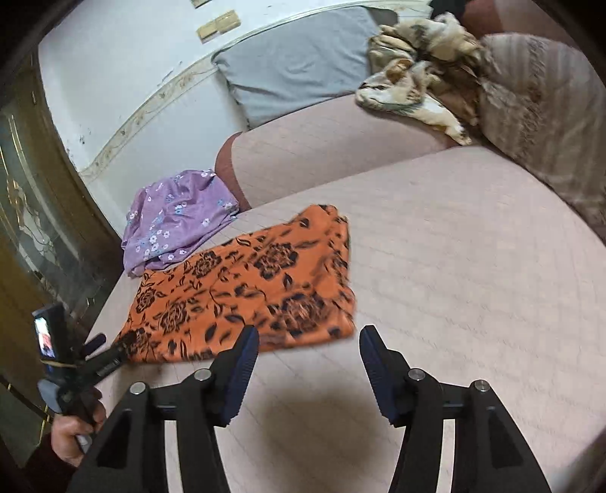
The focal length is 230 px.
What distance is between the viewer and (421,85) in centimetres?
44.3

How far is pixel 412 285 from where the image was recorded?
0.263 m

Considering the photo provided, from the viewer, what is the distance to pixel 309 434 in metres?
0.175

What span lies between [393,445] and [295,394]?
112 millimetres

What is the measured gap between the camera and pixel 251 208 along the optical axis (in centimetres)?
68.2

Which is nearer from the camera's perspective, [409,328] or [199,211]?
[409,328]

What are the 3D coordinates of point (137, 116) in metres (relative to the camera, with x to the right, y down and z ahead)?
(-0.781, -0.692, 0.683)

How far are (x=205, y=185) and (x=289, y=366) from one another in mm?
635

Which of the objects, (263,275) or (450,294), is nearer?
(450,294)

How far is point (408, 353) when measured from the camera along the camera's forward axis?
0.668 ft

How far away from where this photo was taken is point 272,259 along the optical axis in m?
0.369

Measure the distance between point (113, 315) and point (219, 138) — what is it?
30.57 inches

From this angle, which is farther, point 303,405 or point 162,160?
point 162,160

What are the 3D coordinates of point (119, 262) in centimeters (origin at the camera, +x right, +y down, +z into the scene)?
(-107.2, -2.4, 101.3)

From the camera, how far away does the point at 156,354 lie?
296 mm

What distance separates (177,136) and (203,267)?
29.63 inches

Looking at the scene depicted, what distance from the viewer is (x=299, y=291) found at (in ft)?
0.982

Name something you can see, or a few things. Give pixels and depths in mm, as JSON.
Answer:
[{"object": "sofa", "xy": [474, 247], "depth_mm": 260}, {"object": "orange garment", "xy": [245, 288], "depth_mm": 343}]
